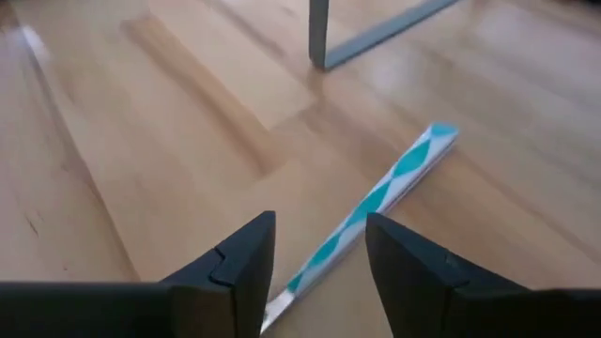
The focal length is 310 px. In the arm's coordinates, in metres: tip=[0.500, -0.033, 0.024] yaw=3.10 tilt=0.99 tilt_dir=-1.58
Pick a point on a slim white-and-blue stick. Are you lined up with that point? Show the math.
Slim white-and-blue stick: pixel (390, 189)
Going straight down, the gripper lands at: (325, 252)
Offset right in the picture ≈ 0.031 m
Offset up in the picture ≈ 0.028 m
Picture right, in the arm's axes = (cos(yaw), sin(yaw)) = (cos(3.10), sin(3.10)) = (-0.999, 0.042)
Picture up, in the arm's axes = (-sin(yaw), cos(yaw)) = (-0.042, -0.999)
Move = offset right × picture right + offset up × picture up = 0.031 × (-0.999, 0.042) + 0.028 × (-0.042, -0.999) = (-0.032, -0.027) m
Target = tip + move = (0.500, -0.033) + (-0.032, -0.027) = (0.468, -0.060) m
Length of the move = √((-0.032)² + (-0.027)²) = 0.042 m
Lined up (within 0.02 m)? 0.042 ≥ 0.02, so no
